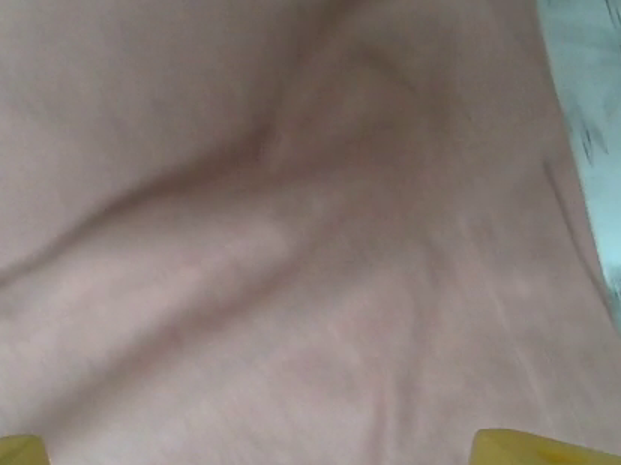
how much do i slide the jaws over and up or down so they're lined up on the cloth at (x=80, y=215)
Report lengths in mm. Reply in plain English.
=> Shift it 52 millimeters left and 3 millimeters up.
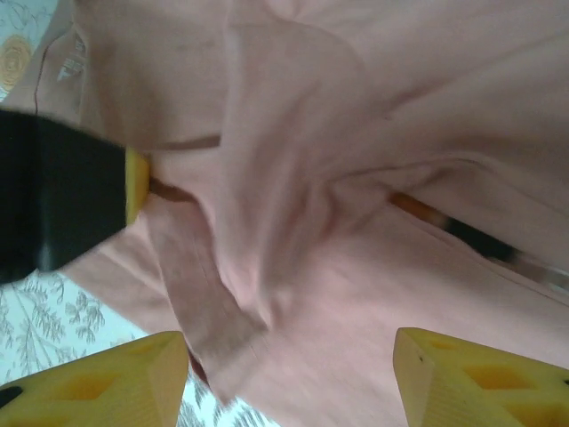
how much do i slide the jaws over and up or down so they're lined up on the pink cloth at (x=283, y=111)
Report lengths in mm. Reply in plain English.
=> Shift it 2 millimeters left and 46 millimeters up.
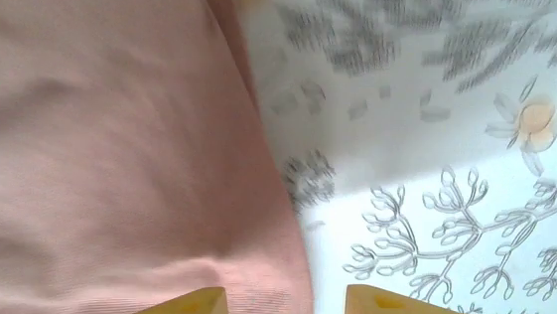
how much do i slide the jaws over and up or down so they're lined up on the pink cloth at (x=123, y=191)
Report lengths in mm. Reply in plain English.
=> Shift it 47 millimeters left and 15 millimeters up.
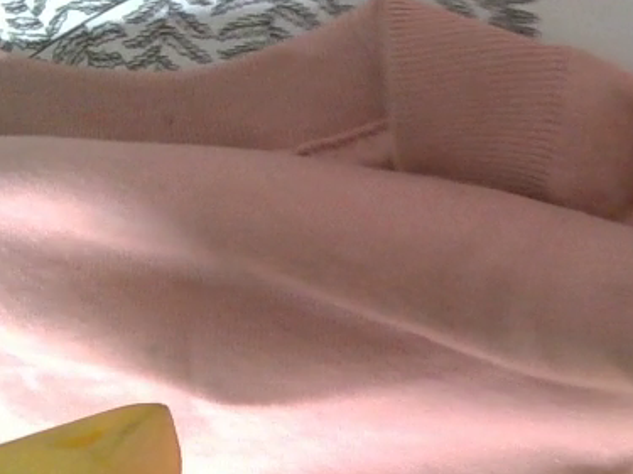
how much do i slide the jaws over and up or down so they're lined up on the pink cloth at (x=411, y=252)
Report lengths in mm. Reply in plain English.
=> Shift it 1 millimeter left and 21 millimeters up.
